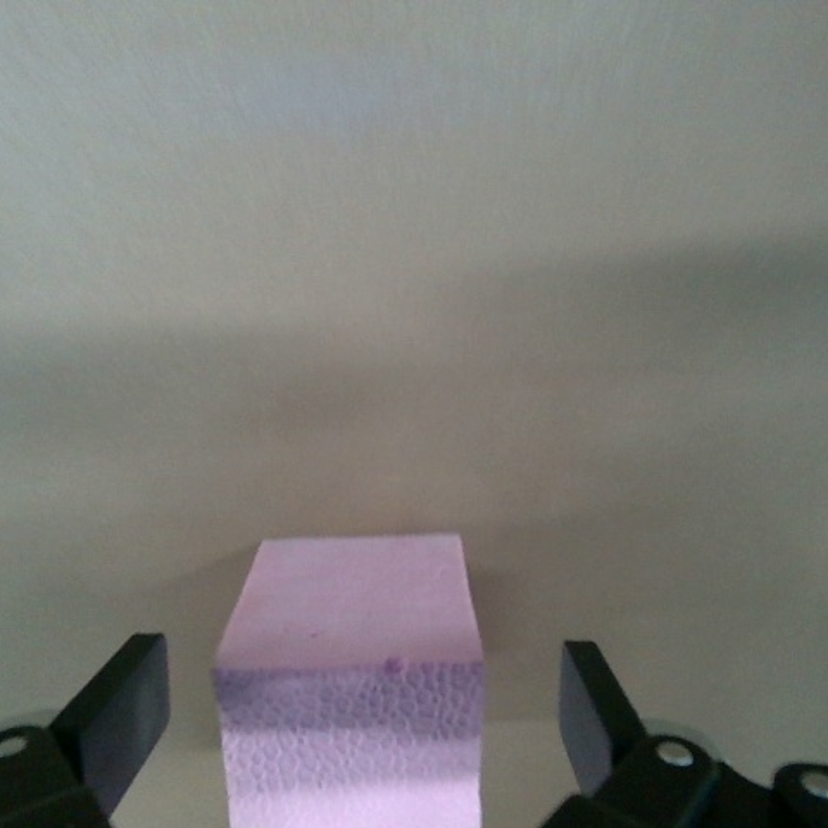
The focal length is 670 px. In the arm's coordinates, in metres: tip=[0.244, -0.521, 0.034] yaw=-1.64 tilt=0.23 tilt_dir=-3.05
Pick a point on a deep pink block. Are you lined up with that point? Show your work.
Deep pink block: at (351, 664)
Where the gripper would land: (365, 674)
Offset right in the picture ≈ -0.002 m
Offset up in the picture ≈ 0.015 m
Picture right, in the arm's axes = (cos(yaw), sin(yaw)) = (cos(-1.64), sin(-1.64)) = (-0.069, -0.998)
Picture up, in the arm's axes = (-sin(yaw), cos(yaw)) = (0.998, -0.069)
Move = offset right × picture right + offset up × picture up = -0.002 × (-0.069, -0.998) + 0.015 × (0.998, -0.069) = (0.015, 0.001) m
Goal = tip + move = (0.244, -0.521) + (0.015, 0.001) = (0.259, -0.520) m
Length of the move = √(0.015² + 0.001²) = 0.015 m
Lined up (within 0.02 m)? 0.015 < 0.02, so yes
